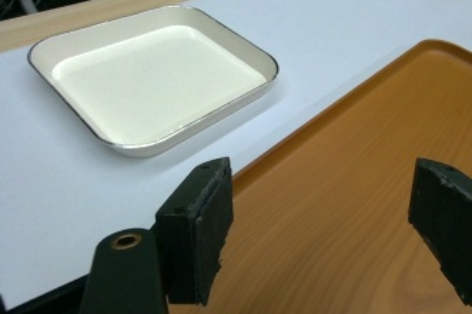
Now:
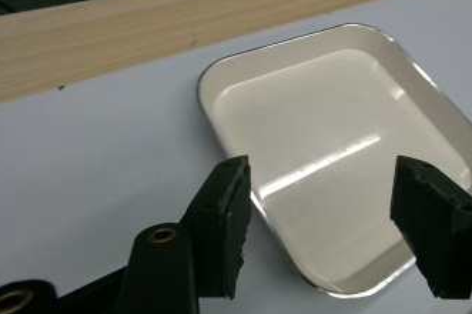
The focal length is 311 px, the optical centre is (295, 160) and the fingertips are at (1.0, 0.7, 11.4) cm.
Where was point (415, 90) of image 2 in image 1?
[225, 41]
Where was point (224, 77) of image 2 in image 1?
[59, 53]
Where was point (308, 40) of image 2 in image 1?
[133, 20]
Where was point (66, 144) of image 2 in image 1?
out of view
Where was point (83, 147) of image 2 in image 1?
out of view
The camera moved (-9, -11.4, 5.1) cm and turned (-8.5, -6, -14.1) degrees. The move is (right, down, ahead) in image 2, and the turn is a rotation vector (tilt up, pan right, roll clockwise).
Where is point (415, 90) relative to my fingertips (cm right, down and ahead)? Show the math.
In image 1: (225, 41)
Lens distortion: small
Corrected for the turn = (225, 41) rotated by (8.5, 6, 14.1) degrees = (293, -24)
Shift in x = 293 - 415 = -122 px
Pixels from centre = 293 - 295 = -2 px
Depth = (focal length · move right - pixels from centre · move ahead) / shift = (311 · (-9) - (-2) · 5.1) / (-122) = (-2799 - (-10.2)) / (-122) = -2788.8 / (-122) = 22.9 cm
Right of the camera = (x - centre x) · depth / focal length = (415 - 295) · 22.9 / 311 = 8.8 cm
Down from the camera = (y - centre y) · depth / focal length = (90 - 160) · 22.9 / 311 = -5.2 cm
Offset = (right, down, depth) - fingertips = (8.8, -5.2, 22.9) - (1.0, 0.7, 11.4) = (7.8, -5.9, 11.5) cm
Would the fingertips close on that exact spot? no
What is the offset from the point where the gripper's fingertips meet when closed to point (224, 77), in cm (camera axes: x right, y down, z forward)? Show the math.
In image 1: (59, 53)
Lens distortion: small
Corrected for the turn = (59, 53) rotated by (8.5, 6, 14.1) degrees = (129, -44)
Shift in y = -44 - 77 = -121 px
Pixels from centre = -44 - 160 = -204 px
Depth = (focal length · move down - pixels from centre · move ahead) / shift = (311 · (-11.4) - (-204) · 5.1) / (-121) = (-3545.4 - (-1040.4)) / (-121) = -2505 / (-121) = 20.7 cm
Right of the camera = (x - centre x) · depth / focal length = (224 - 295) · 20.7 / 311 = -4.7 cm
Down from the camera = (y - centre y) · depth / focal length = (77 - 160) · 20.7 / 311 = -5.5 cm
Offset = (right, down, depth) - fingertips = (-4.7, -5.5, 20.7) - (1.0, 0.7, 11.4) = (-5.7, -6.2, 9.3) cm
Would the fingertips close on that exact spot? no
